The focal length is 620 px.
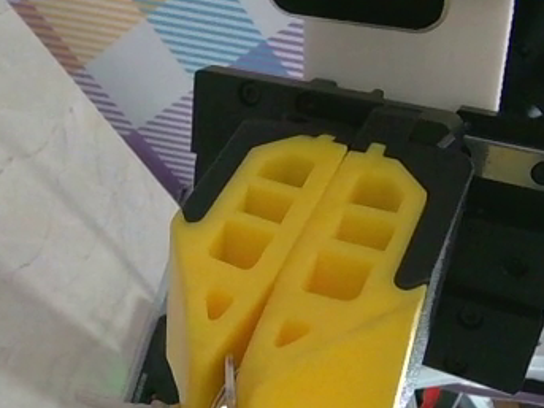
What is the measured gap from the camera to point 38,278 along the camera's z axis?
43.4cm

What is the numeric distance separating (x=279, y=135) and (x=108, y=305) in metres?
0.383

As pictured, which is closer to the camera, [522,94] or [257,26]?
[522,94]

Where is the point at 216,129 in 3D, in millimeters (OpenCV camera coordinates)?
(-15, -20, 168)

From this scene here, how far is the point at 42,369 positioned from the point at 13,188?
143 millimetres

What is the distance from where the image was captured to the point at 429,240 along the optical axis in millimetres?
116

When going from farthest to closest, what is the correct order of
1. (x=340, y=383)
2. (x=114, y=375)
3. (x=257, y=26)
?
(x=257, y=26), (x=114, y=375), (x=340, y=383)

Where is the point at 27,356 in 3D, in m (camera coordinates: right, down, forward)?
(-0.160, 0.100, 0.391)

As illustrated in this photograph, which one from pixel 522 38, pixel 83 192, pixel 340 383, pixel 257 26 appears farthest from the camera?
pixel 257 26

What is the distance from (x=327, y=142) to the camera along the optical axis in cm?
14.0

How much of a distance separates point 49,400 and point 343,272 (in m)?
0.337

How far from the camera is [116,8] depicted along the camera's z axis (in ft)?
2.079

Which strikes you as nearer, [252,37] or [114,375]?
[114,375]

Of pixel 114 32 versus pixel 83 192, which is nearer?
pixel 83 192

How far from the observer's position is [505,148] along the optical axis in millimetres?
153

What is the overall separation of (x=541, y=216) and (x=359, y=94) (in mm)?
53

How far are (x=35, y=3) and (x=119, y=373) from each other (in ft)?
1.306

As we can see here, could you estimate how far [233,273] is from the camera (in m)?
0.112

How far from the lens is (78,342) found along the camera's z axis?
0.439 m

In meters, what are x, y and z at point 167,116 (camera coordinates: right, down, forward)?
(-0.117, -0.096, 0.691)

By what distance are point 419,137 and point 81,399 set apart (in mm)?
347

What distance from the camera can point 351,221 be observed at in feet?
0.399

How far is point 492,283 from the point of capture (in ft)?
0.524
